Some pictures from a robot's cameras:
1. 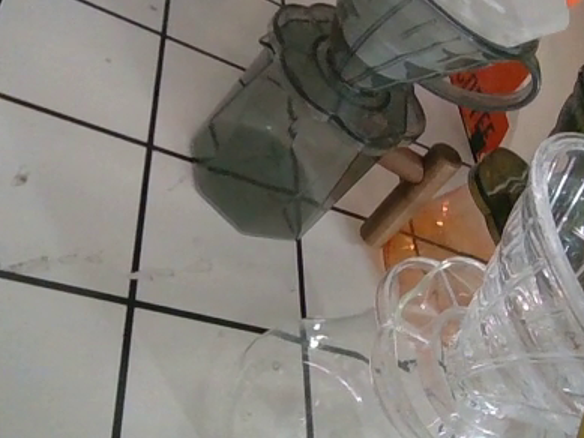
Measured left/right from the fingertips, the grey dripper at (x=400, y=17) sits 1.8 inches to the right.
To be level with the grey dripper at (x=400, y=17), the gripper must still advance 6.9 inches.
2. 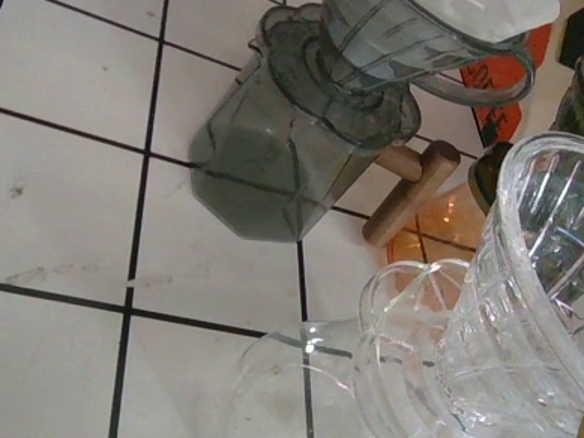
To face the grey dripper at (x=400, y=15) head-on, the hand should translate 1.7 inches to the right and 1.6 inches up.
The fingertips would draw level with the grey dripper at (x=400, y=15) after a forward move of 6.5 inches.
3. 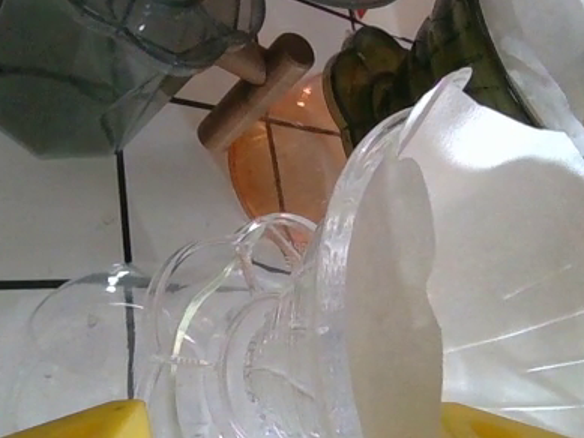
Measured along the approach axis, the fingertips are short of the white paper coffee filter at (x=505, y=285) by 2.4 inches.
